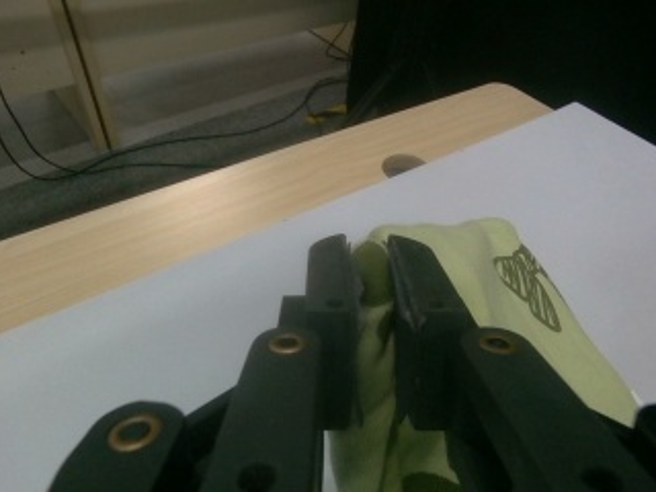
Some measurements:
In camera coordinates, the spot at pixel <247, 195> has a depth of 384 mm.
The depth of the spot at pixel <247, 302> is 283 mm.
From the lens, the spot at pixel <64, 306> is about 293 mm away.
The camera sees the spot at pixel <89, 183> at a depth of 1294 mm.
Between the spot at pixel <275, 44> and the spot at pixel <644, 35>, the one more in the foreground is the spot at pixel <644, 35>.
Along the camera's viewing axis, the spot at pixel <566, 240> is 356 mm out.
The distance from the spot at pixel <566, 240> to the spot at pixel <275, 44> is 1930 mm.
